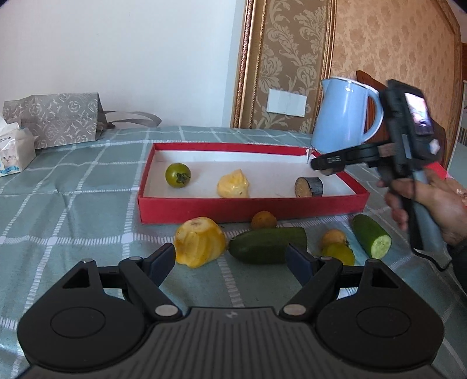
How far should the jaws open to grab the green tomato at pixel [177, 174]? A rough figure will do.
3 centimetres.

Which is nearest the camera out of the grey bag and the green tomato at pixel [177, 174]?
The green tomato.

